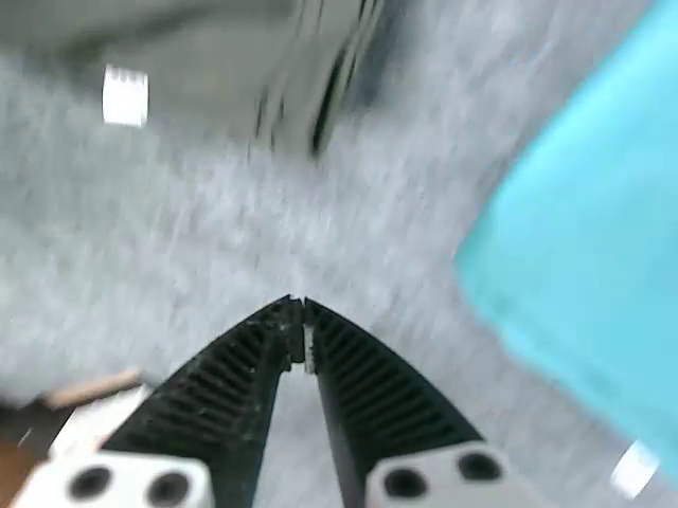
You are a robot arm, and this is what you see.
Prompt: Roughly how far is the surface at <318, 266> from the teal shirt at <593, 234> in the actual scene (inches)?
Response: 4.4

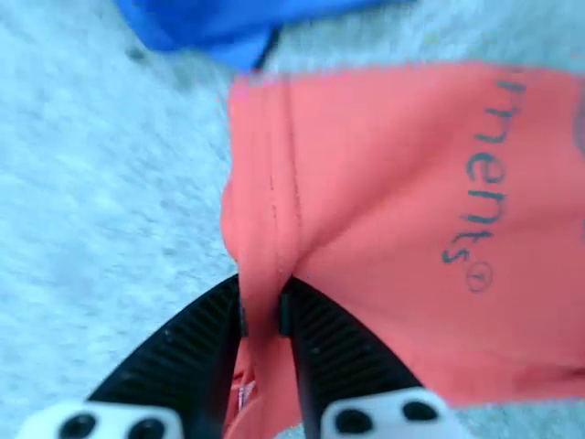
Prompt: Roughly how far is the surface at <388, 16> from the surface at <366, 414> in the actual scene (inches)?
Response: 4.8

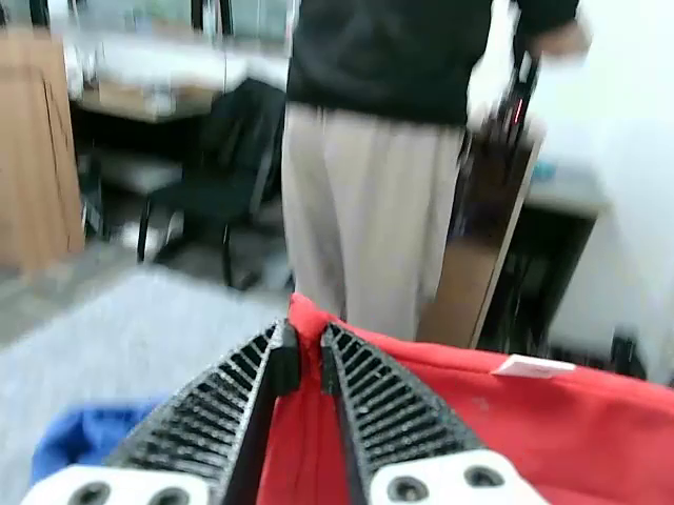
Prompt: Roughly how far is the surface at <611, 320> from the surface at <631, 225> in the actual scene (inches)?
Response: 12.0

